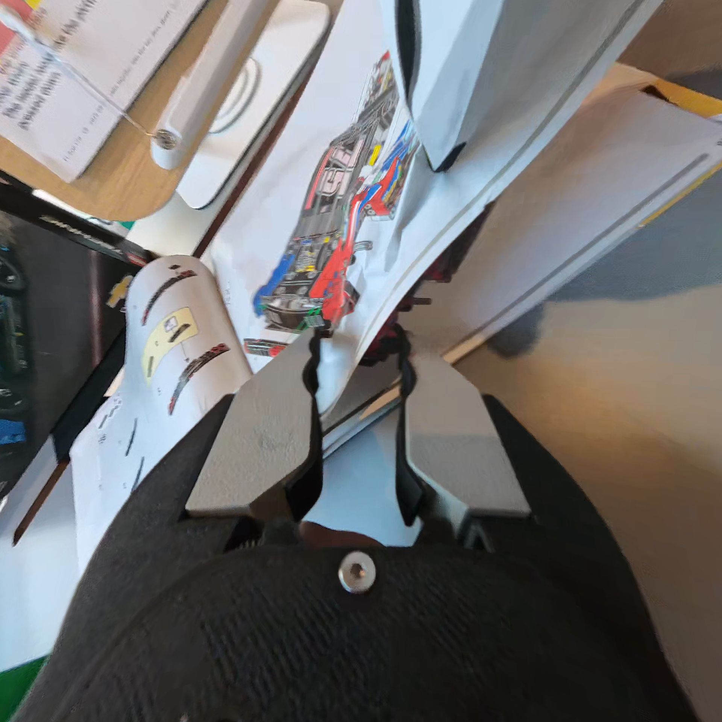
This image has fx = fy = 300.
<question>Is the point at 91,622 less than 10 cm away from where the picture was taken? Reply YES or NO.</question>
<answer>YES.</answer>
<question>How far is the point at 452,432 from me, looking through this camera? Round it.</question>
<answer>8 cm.</answer>
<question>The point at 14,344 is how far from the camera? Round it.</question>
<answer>29 cm.</answer>
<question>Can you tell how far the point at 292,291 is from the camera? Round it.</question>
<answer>19 cm.</answer>
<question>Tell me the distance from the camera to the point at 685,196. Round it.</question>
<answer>13 cm.</answer>
